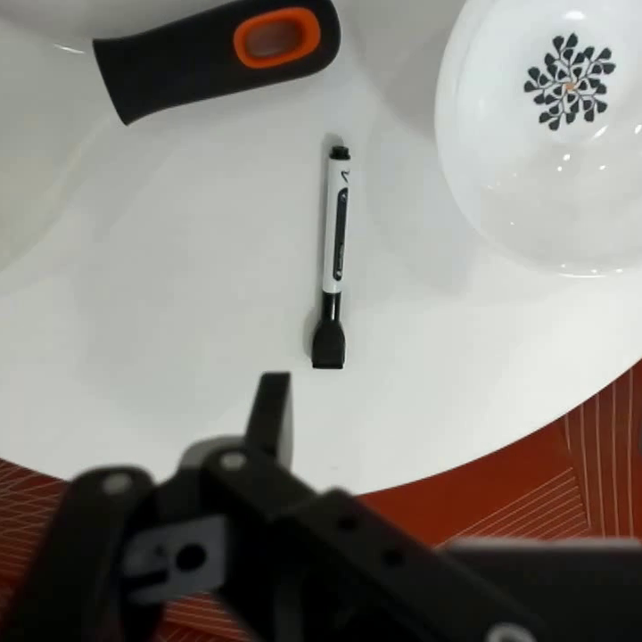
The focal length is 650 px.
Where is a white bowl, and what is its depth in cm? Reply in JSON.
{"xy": [597, 176], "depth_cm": 32.7}
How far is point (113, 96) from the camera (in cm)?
27.0
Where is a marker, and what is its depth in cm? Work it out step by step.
Pixel: (327, 349)
Edge pixels: (327, 369), (334, 146)
Size in the image = √((334 - 327)² + (369 - 146)²) = 223 px
Actual size ≈ 12.2 cm
Distance = focal length × actual size / size in the image = 650 × 12.2 / 223 = 35.6 cm
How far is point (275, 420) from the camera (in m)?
0.13
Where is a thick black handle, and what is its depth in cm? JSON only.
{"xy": [185, 63], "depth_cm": 27.1}
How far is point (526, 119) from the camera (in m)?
0.32
